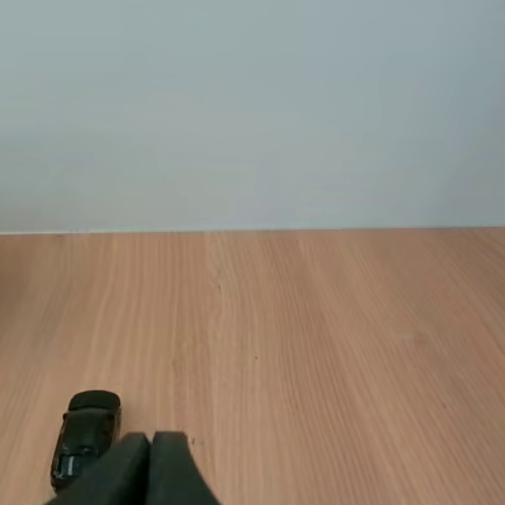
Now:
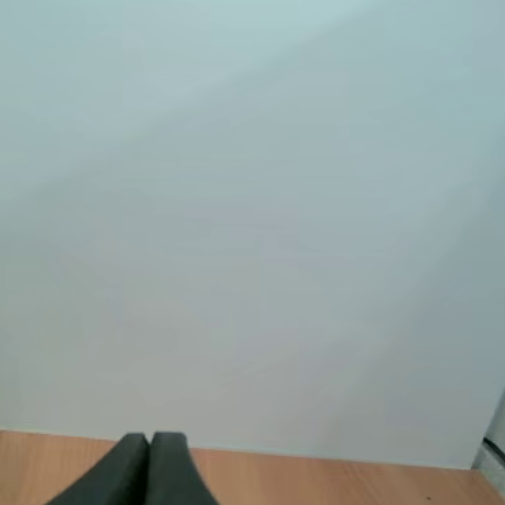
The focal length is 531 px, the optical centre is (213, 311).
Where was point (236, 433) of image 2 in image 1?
[330, 206]
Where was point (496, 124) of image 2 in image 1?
out of view
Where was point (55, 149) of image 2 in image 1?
out of view
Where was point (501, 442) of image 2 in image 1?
out of view
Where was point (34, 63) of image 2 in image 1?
out of view
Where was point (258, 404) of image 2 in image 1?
[354, 165]
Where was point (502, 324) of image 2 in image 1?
out of view
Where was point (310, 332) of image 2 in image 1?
[414, 54]
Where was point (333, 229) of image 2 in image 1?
out of view
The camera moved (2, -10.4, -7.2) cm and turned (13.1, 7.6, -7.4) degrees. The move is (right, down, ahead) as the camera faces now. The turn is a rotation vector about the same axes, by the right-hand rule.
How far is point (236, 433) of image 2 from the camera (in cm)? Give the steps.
Match in image 1: (330, 206)
Lens distortion: small
Corrected for the turn = (330, 206) rotated by (-13.1, -7.6, 7.4) degrees = (261, 340)
Disparity in y = 340 − 433 = -93 px
Pixels from centre = 340 − 311 = 29 px
Depth = (focal length × move down − pixels from centre × move ahead) ÷ disparity = (531 × (-10.4) − 29 × (-7.2)) ÷ (-93) = (-5522.4 − (-208.8)) ÷ (-93) = -5313.6 ÷ (-93) = 57.1 cm
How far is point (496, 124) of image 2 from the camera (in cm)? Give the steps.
Match in image 1: out of view, so can't triangulate
Depth by eye ≈ 46.7 cm
